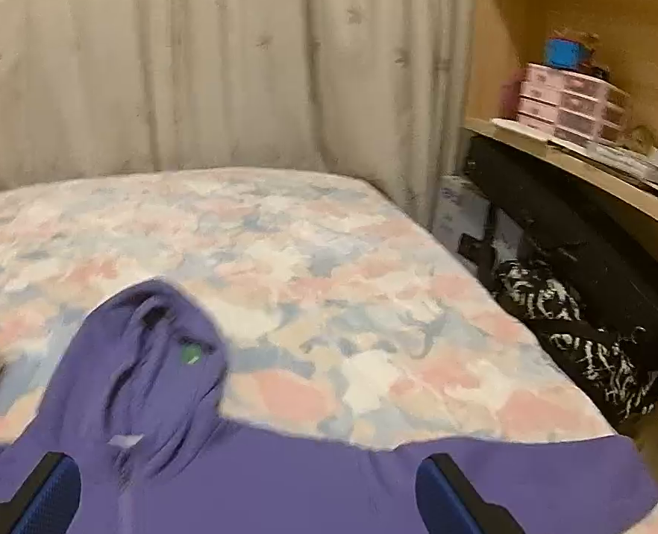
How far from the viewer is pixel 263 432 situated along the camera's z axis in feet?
1.704

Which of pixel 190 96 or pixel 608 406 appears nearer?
pixel 608 406

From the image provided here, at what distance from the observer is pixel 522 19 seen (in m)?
1.387

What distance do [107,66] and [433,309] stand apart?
1.202 meters

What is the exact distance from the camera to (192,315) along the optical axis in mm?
667

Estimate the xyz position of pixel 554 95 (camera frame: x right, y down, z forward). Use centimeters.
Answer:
(68.9, -52.5, 120.9)

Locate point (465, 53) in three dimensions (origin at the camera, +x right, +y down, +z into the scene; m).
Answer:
(0.505, -0.763, 1.476)

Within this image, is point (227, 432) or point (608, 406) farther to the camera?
point (608, 406)

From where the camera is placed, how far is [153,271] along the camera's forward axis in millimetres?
851

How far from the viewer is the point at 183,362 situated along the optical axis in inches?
23.77

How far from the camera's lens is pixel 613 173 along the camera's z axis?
995mm

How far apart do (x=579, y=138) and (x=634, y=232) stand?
29.9cm

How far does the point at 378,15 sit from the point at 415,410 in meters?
1.254

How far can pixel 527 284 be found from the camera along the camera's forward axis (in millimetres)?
1226

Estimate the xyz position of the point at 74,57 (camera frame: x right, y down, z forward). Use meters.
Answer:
(-0.763, -0.696, 1.200)

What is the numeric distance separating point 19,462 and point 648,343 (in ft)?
3.998

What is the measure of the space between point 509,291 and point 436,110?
683 millimetres

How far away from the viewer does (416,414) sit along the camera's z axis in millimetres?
599

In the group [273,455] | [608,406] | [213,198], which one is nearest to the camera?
[273,455]

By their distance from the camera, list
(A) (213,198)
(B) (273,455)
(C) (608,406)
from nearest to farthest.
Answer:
(B) (273,455)
(C) (608,406)
(A) (213,198)

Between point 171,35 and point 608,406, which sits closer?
point 608,406

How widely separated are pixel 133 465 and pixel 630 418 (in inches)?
43.40

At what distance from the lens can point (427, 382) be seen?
665mm
